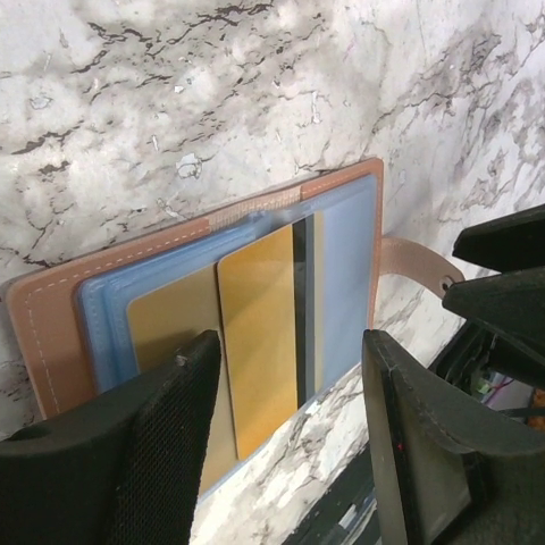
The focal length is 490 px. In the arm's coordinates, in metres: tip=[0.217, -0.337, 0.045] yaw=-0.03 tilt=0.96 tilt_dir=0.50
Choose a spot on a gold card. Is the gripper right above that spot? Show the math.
Gold card: at (254, 271)
Spot straight below the gripper: (232, 313)
Gap right in the picture ≈ 0.011 m
Gap up in the picture ≈ 0.012 m
Picture right, in the arm's axes = (cos(yaw), sin(yaw)) = (cos(-0.03), sin(-0.03)) = (1.000, -0.030)
Picture up, in the arm's axes = (-sin(yaw), cos(yaw)) = (0.030, 1.000)
Move = gap right * picture right + gap up * picture up = 0.011 * (1.000, -0.030) + 0.012 * (0.030, 1.000) = (0.011, 0.012) m
Target = tip + move = (0.217, -0.337) + (0.011, 0.012) = (0.228, -0.325) m
Length of the move = sqrt(0.011^2 + 0.012^2) = 0.016 m
Lined up (within 0.02 m)? 0.016 < 0.02, so yes
